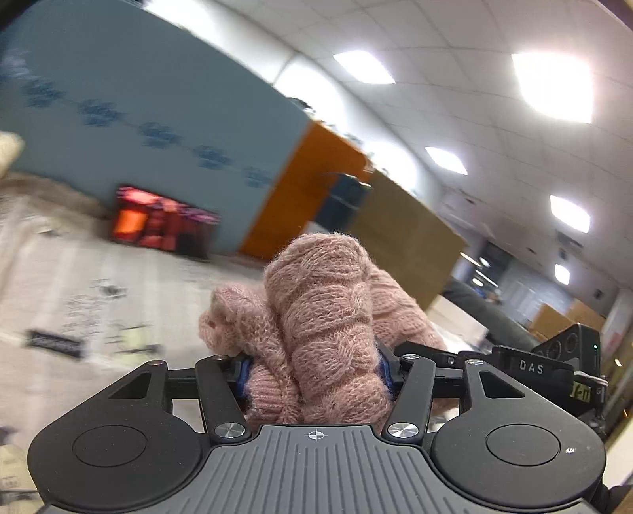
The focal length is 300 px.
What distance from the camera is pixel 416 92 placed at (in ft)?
9.423

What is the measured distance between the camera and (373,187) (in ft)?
1.973

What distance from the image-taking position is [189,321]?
23.2 centimetres

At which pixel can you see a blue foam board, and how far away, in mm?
[158,131], 292 mm

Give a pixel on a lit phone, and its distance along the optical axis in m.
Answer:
(158, 222), 0.335 m

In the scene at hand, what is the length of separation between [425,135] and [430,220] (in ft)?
13.180

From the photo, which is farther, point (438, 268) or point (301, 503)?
point (438, 268)

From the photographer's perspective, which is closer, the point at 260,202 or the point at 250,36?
the point at 260,202

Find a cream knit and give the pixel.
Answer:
[8,150]

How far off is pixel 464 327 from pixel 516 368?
805 mm

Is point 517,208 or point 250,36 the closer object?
point 250,36

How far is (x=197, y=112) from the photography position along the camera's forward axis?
0.312 m

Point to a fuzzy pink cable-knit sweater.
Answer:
[325,316]

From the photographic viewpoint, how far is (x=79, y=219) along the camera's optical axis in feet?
0.842

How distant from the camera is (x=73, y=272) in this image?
0.193m

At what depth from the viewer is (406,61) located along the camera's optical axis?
7.732 feet

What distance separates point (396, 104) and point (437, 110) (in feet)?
2.346

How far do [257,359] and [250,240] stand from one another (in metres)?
0.440

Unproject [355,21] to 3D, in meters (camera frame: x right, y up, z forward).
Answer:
(0.359, 2.411, 2.061)

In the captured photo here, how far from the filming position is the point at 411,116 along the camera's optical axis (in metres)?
3.621

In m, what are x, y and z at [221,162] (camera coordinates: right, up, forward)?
(-0.133, 0.152, 0.375)
